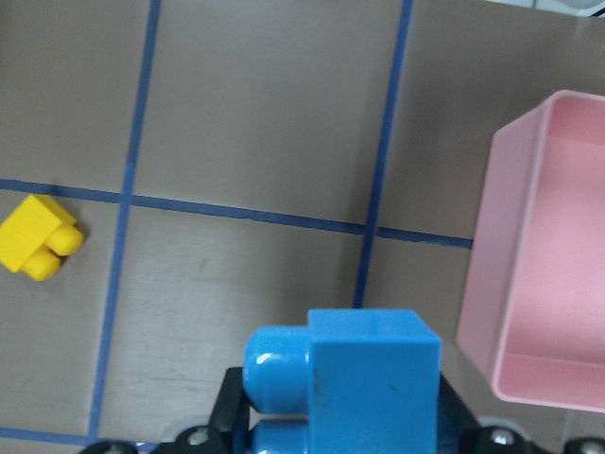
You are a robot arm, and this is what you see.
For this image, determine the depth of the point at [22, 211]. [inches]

That's 15.3 inches.

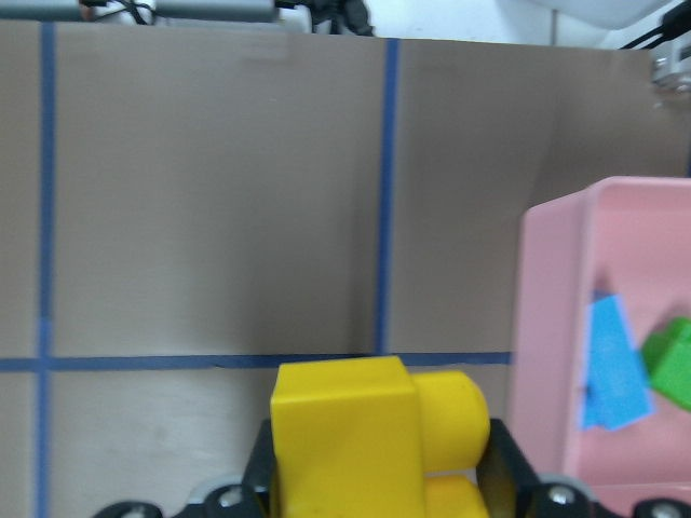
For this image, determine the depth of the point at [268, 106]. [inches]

That's 14.3 inches.

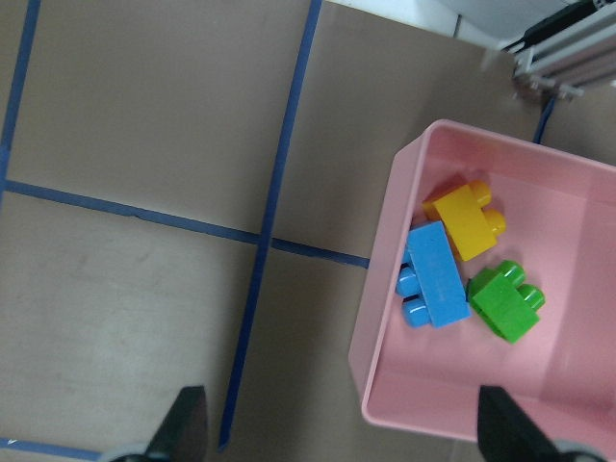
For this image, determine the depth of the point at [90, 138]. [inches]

That's 15.9 inches.

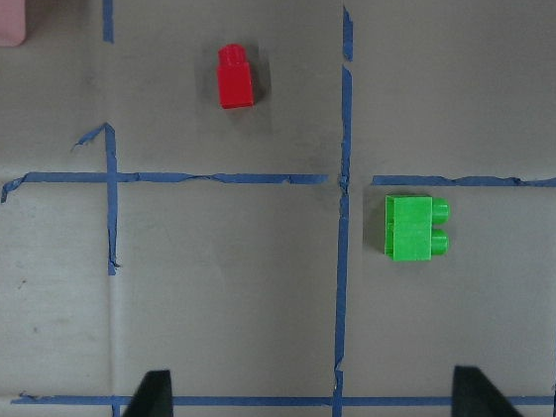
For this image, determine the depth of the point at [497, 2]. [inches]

That's 18.1 inches.

